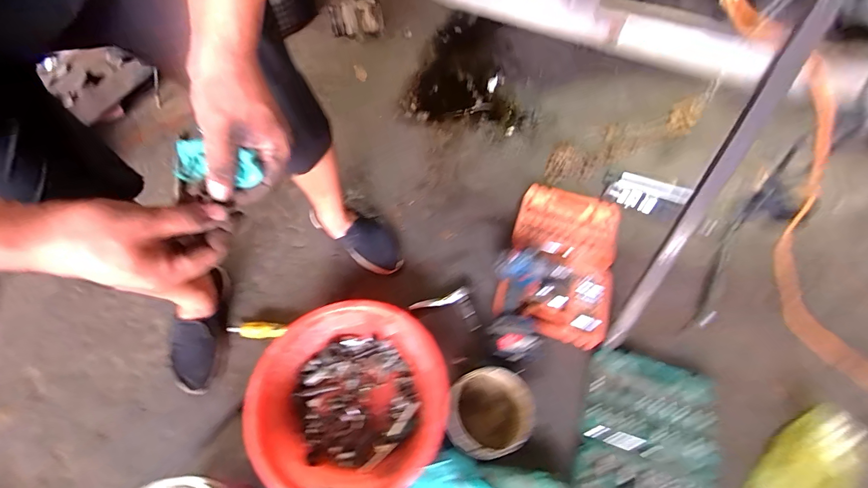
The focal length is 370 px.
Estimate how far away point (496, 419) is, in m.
0.69
